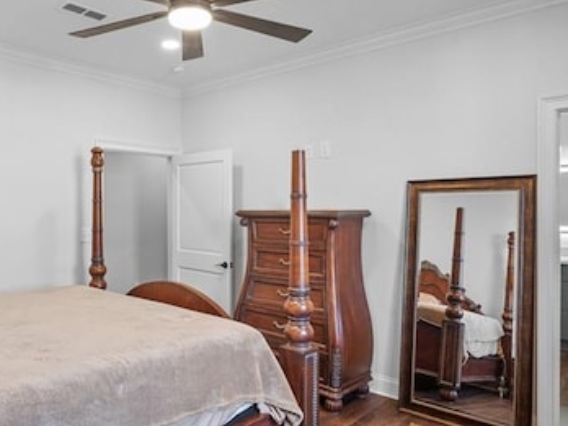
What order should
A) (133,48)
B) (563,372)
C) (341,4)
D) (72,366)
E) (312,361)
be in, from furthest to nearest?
1. (563,372)
2. (133,48)
3. (341,4)
4. (312,361)
5. (72,366)

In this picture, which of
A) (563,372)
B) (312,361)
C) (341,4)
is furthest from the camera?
(563,372)

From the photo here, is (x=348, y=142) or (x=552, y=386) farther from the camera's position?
(x=348, y=142)

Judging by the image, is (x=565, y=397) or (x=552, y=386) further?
(x=565, y=397)

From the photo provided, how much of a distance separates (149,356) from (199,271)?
104 inches

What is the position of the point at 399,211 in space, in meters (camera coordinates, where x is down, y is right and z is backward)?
(-0.01, 0.81, -3.63)

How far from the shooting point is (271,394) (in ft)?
7.50

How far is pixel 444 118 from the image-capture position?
3.45m

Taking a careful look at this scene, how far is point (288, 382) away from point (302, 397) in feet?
0.34

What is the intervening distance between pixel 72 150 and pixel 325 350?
8.62ft

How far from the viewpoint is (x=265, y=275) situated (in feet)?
11.9

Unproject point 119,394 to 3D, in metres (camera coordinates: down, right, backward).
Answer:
(0.68, -0.62, -1.70)

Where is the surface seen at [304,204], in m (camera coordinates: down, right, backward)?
(-0.04, 0.09, -2.50)

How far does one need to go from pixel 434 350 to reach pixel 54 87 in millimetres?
3554

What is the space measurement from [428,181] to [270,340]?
5.21 feet

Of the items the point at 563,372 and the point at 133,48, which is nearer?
the point at 133,48

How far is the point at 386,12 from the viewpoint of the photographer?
10.6ft

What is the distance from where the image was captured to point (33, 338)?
79.0 inches

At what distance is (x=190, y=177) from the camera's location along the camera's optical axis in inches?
181

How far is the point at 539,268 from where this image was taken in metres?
3.09

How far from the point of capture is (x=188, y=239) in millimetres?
4570

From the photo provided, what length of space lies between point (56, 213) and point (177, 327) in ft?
6.96

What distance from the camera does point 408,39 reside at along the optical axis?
3554mm
